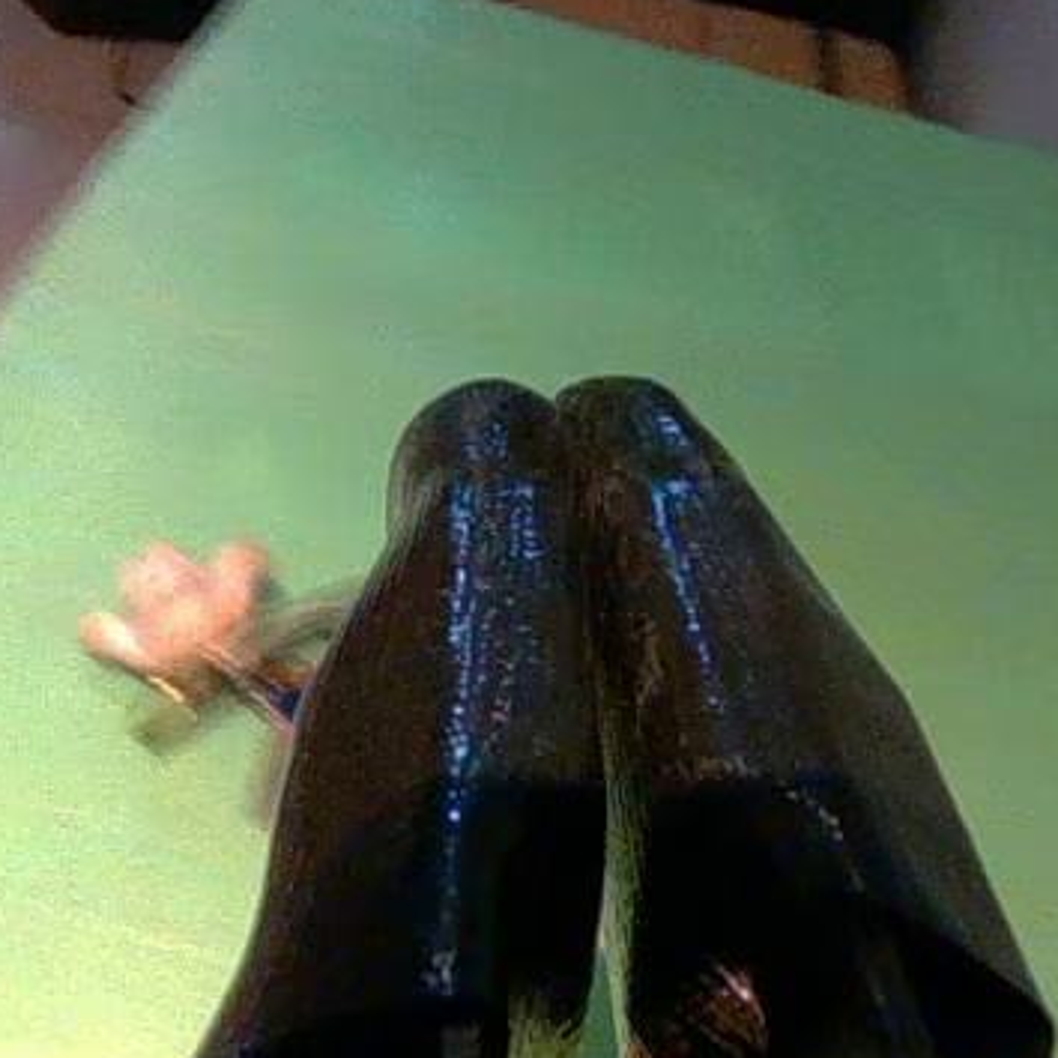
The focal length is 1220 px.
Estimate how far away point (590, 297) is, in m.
0.472
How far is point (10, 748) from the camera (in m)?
0.297
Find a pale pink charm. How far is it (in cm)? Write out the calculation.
Location: (192, 611)
Opposite edges: (90, 615), (251, 609)
Size in pixels = sqrt((251 - 90)**2 + (615 - 609)**2) = 161 px
Real size ~ 4.3 cm
Distance from the camera = focal length * real size / size in pixels = 1220 * 4.3 / 161 = 32.6 cm
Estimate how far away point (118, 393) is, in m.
0.392
